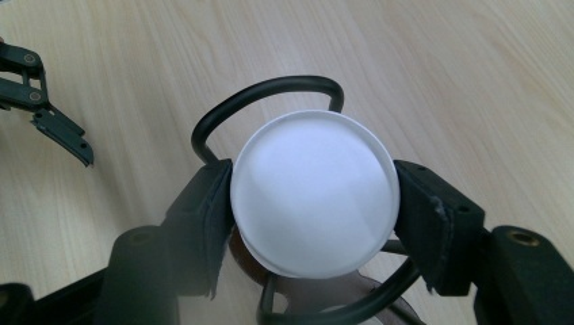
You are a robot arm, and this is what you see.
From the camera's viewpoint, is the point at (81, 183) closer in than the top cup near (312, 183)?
no
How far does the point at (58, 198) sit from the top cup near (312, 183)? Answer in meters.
0.246 m
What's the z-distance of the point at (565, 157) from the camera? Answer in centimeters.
24.1 cm
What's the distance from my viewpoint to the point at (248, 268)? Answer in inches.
8.4 in
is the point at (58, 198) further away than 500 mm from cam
no
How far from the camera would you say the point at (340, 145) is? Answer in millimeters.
88 mm
